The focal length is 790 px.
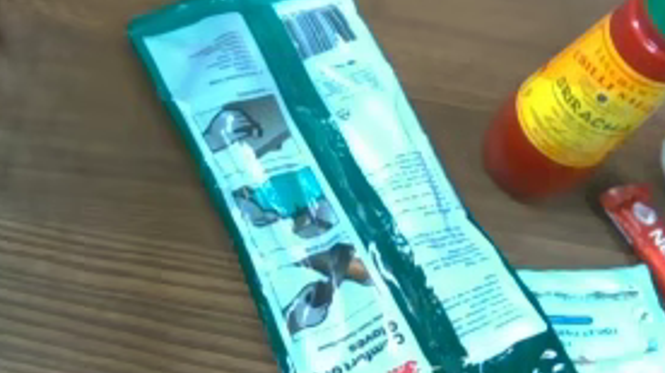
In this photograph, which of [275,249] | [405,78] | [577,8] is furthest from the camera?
[577,8]

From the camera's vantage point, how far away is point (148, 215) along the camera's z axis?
40.4 centimetres

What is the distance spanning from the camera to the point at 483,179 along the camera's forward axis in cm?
47.3

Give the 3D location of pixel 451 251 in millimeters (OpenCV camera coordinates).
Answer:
(60, 34, 411)

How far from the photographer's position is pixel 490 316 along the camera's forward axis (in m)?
0.40

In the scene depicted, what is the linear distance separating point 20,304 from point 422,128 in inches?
9.33

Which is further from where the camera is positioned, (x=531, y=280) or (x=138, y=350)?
(x=531, y=280)

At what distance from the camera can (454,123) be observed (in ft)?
1.59

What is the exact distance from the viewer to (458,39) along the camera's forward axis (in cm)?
51.4

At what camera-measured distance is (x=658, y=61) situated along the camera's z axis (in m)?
0.37

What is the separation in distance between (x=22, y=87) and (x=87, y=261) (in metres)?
0.11

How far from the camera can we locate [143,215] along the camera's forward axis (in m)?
0.40

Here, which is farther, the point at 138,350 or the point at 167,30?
the point at 167,30

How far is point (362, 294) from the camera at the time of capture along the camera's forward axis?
0.39m

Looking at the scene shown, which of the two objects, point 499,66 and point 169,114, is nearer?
point 169,114

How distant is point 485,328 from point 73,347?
7.98 inches

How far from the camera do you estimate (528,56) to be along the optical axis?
52.4 cm

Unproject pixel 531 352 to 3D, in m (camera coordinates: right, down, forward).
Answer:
(0.096, 0.082, 0.392)

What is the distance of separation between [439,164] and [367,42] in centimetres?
8.9

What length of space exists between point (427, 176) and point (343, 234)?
6.1cm

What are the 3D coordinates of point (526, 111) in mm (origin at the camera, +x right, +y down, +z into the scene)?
(101, -38, 434)

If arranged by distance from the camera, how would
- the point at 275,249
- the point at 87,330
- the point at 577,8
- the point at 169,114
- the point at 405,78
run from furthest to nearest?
1. the point at 577,8
2. the point at 405,78
3. the point at 169,114
4. the point at 275,249
5. the point at 87,330

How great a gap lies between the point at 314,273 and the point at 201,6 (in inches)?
6.78
